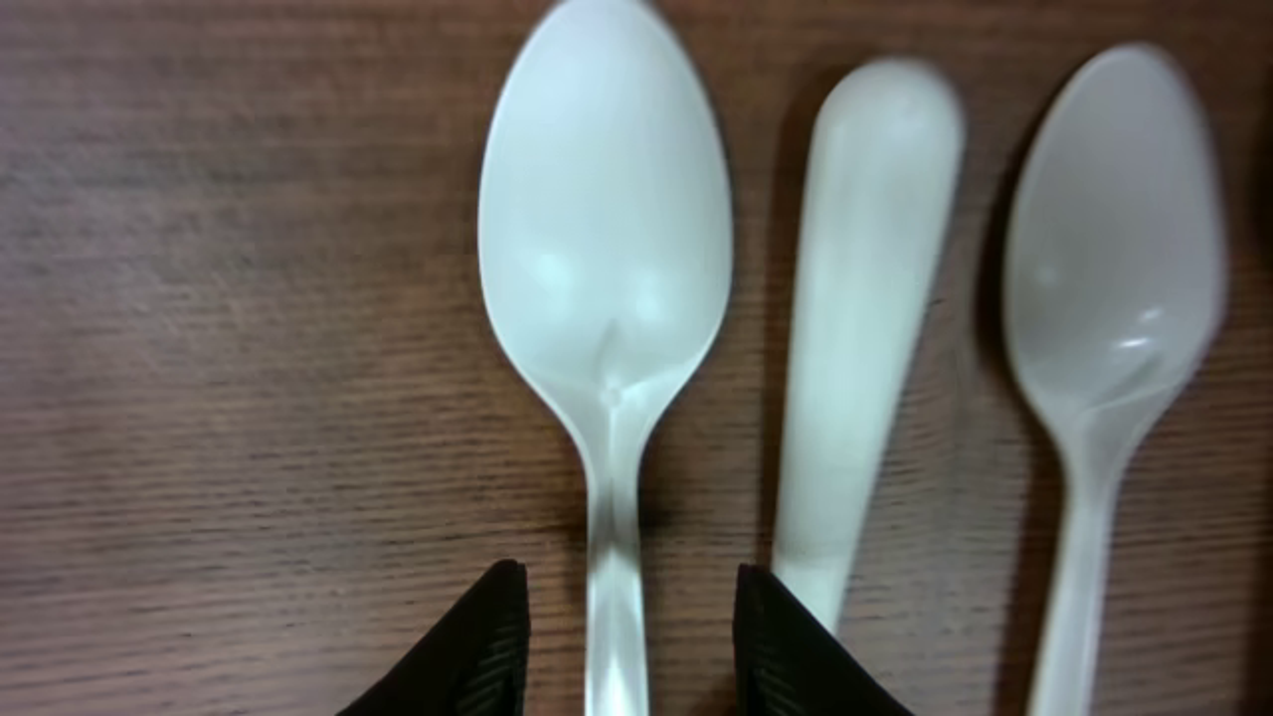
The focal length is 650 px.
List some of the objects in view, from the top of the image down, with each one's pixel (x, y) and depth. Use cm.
1. white plastic spoon: [886, 148], 9.7 cm
2. white plastic spoon: [605, 237], 9.6 cm
3. white plastic spoon: [1114, 289], 10.4 cm

